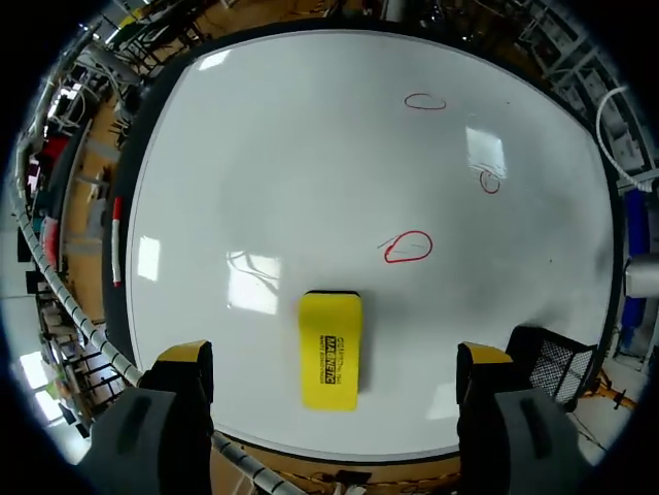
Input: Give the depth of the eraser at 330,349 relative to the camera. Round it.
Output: 16 cm
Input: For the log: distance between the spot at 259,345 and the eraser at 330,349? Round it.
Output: 8 cm
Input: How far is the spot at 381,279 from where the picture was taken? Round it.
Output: 18 cm
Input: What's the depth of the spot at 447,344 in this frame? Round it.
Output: 18 cm
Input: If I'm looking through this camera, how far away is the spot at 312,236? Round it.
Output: 19 cm
